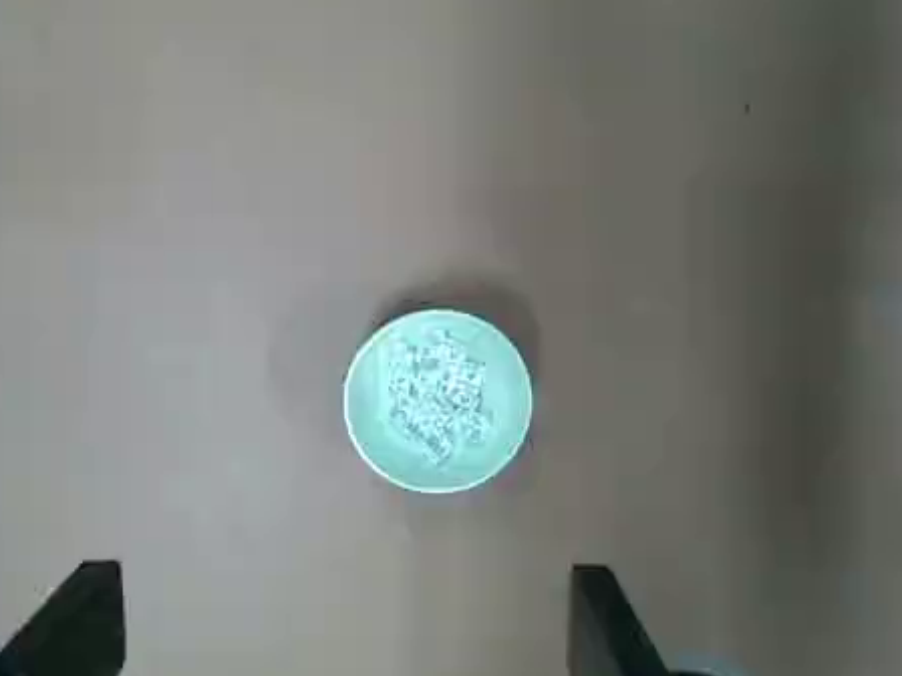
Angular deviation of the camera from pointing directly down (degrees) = 10 deg
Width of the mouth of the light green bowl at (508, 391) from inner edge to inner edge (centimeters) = 12.5 centimetres
